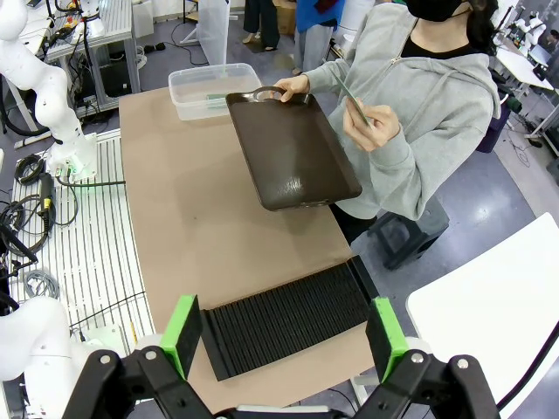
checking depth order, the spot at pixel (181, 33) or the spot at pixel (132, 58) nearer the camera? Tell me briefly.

The spot at pixel (132, 58), I think.

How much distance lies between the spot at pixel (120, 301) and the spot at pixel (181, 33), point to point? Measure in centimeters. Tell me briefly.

Roughly 300.9cm.

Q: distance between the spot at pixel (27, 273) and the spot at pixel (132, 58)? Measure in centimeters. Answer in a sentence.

It comes to 161.7cm.

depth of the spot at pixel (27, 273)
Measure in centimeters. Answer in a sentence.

It's 80.4cm away.

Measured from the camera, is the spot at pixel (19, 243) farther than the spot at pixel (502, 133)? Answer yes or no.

No

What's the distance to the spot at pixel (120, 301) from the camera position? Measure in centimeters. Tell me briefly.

Looks like 85.0cm.

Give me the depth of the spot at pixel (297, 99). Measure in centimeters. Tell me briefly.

91.3cm.

